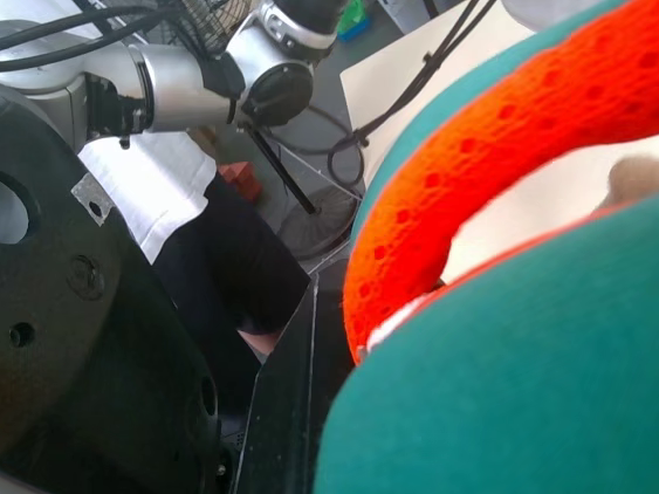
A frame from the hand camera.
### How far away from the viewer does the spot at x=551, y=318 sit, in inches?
1.9 inches.

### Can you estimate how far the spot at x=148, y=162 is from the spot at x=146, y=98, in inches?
12.0 inches.

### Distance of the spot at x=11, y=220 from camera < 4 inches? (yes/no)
No.

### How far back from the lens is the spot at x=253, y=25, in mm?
374 millimetres.

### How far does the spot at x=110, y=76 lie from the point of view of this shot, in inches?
12.1 inches.

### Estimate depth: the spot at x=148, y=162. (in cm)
61.2 centimetres.

